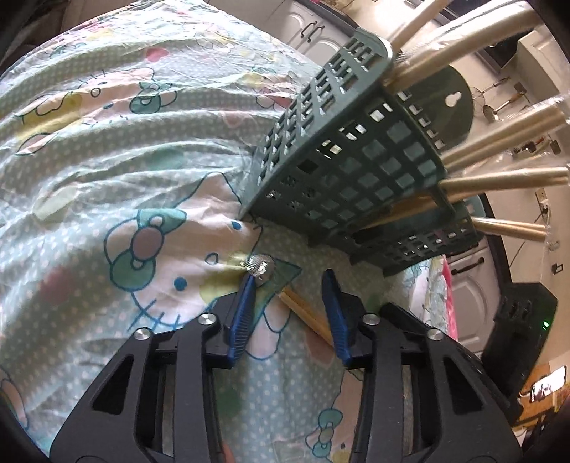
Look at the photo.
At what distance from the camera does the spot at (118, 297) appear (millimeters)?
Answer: 72mm
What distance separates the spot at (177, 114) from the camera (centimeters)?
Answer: 12.5cm
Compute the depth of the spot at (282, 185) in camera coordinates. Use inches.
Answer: 4.4in
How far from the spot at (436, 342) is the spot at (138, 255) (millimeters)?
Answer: 129mm
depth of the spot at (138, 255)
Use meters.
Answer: 0.083m
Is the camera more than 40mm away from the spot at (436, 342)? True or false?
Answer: True
